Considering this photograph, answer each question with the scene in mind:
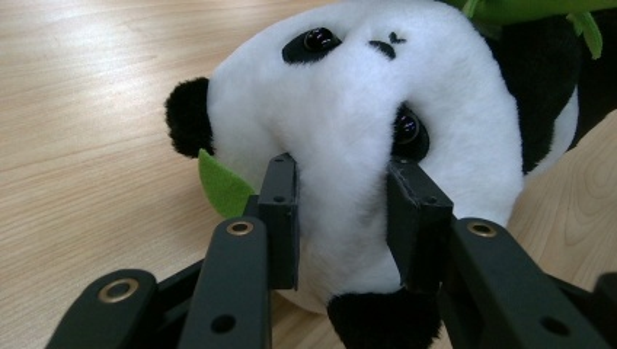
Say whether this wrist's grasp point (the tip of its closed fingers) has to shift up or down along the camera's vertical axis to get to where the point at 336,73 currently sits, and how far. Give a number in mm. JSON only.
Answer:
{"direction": "up", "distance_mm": 34}

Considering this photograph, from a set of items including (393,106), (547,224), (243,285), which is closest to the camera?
(243,285)

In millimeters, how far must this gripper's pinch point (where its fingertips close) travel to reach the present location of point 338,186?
9

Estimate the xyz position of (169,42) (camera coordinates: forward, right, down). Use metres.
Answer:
(0.244, -0.108, -0.103)

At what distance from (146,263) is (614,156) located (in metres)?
0.41

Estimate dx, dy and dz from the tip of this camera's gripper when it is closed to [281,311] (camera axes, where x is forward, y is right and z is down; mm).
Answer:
(30, -22, 60)

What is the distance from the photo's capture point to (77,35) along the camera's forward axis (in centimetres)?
22.3

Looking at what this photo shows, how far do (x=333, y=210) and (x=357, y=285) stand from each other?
0.03 meters

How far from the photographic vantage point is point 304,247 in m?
0.11

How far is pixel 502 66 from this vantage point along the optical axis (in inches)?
4.55

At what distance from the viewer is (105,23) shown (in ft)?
0.79

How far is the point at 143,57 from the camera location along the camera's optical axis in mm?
226

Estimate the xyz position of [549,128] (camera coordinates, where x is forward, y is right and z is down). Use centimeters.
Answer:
(12.2, 9.4, -1.8)

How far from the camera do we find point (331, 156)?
0.10 metres

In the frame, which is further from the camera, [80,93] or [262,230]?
[80,93]

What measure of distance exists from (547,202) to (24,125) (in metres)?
0.34

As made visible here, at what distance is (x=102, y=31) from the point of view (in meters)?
0.23

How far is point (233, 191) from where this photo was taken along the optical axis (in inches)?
5.22

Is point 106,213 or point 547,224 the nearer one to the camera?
point 106,213

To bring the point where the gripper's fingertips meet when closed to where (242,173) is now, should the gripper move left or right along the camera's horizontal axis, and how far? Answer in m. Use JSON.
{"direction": "left", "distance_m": 0.037}

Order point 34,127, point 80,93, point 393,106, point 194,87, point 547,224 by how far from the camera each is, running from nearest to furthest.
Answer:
1. point 393,106
2. point 194,87
3. point 34,127
4. point 80,93
5. point 547,224

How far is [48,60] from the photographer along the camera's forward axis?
0.20 m

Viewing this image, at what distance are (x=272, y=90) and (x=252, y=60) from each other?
0.057 ft

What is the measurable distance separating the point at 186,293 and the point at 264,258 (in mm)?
21

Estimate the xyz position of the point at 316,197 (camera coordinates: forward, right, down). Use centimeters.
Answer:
(10.7, 0.3, 0.8)

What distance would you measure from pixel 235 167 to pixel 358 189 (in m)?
0.06

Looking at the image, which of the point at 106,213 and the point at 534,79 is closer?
the point at 534,79
